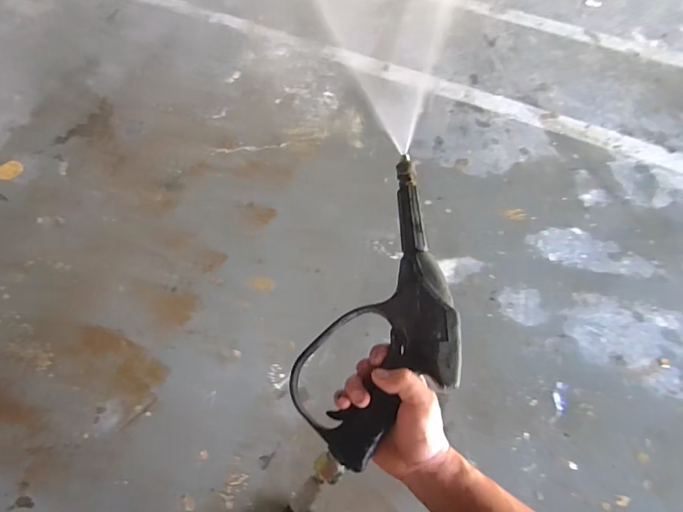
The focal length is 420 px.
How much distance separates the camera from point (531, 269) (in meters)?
1.925

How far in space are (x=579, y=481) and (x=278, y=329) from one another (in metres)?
1.106

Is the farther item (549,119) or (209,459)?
(549,119)

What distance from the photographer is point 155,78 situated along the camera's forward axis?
2252mm

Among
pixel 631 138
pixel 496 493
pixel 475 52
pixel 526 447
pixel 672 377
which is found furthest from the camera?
pixel 475 52

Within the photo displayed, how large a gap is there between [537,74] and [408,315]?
259.0 centimetres

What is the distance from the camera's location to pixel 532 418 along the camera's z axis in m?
1.538

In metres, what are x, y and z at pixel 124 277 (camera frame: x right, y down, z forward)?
(-0.908, 0.090, 1.682)

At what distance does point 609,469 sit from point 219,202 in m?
1.754

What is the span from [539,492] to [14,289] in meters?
2.080

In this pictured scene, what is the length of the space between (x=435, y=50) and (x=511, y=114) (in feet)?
2.029

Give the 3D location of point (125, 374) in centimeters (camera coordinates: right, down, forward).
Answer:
(-79.5, 43.5, 147.8)

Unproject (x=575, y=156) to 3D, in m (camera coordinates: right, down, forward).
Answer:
(1.186, -0.509, 2.311)

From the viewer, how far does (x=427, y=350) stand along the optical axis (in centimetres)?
44.0

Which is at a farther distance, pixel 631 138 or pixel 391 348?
pixel 631 138

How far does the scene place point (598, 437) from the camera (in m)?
1.516

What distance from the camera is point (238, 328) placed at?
62.76 inches

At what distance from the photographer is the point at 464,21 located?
2554 mm

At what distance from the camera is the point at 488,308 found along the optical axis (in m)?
1.783

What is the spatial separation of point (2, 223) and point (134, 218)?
601mm

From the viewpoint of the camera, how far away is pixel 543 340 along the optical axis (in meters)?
1.709

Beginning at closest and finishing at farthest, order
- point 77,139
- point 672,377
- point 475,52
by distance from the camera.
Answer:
point 672,377
point 77,139
point 475,52
